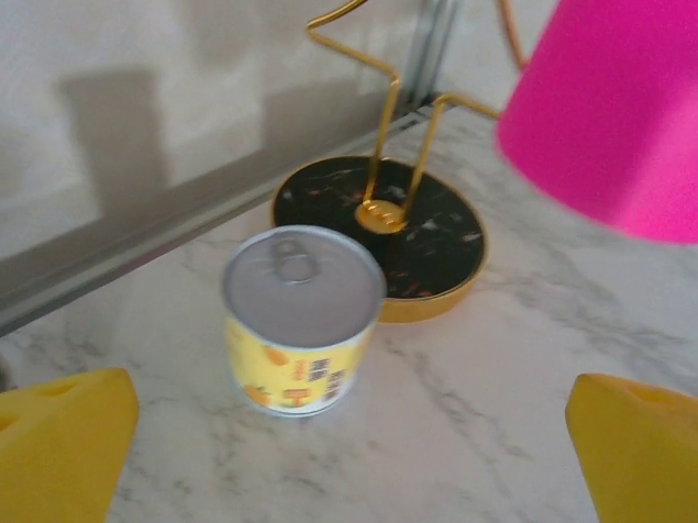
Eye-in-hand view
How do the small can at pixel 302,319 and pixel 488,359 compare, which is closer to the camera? the small can at pixel 302,319
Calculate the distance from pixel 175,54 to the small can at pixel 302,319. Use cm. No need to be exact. 21 centimetres
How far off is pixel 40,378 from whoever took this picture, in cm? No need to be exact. 21 centimetres
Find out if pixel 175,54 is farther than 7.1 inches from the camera yes
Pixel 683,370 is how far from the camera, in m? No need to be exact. 0.27 metres
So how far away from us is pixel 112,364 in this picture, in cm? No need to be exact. 22 centimetres
